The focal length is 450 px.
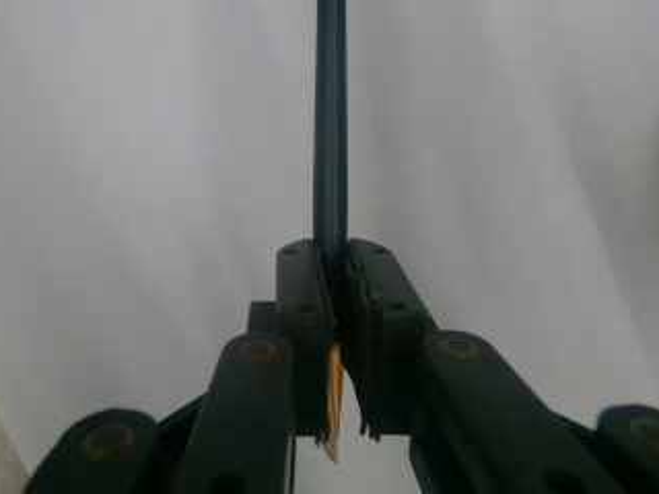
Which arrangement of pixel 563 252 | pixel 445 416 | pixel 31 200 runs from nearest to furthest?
pixel 445 416 < pixel 31 200 < pixel 563 252

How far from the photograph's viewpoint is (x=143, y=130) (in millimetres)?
151

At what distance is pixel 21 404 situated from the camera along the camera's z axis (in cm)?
15.5

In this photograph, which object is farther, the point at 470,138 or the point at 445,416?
the point at 470,138

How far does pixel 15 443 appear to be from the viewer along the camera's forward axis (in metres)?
0.156

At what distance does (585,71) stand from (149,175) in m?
0.159

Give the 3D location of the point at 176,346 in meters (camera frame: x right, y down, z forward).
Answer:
(-0.056, 0.037, 0.159)

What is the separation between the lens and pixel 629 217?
17.2 centimetres

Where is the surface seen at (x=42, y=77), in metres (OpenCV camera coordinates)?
(-0.099, -0.059, 0.145)

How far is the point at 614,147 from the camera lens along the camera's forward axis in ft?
0.555

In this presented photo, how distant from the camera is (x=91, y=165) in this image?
0.492 ft

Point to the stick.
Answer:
(330, 114)

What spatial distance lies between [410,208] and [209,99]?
0.265ft

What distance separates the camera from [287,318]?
0.075 meters

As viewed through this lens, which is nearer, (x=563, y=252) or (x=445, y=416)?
(x=445, y=416)

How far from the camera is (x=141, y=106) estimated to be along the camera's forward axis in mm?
150

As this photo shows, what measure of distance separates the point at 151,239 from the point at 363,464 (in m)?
0.116

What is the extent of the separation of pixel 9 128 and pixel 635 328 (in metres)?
0.239
